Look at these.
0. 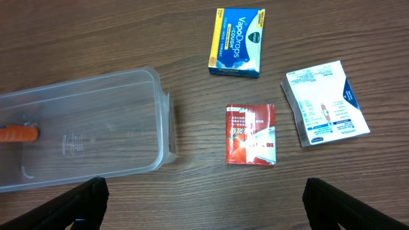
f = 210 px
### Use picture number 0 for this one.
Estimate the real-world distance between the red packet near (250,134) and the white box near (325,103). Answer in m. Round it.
0.11 m

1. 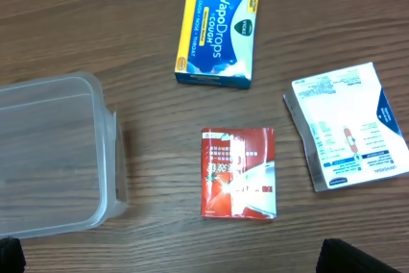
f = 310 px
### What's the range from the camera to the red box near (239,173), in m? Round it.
Close to 0.30 m.

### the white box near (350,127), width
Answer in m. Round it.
I'd estimate 0.08 m.

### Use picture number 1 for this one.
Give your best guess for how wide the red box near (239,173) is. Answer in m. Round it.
0.07 m or so.

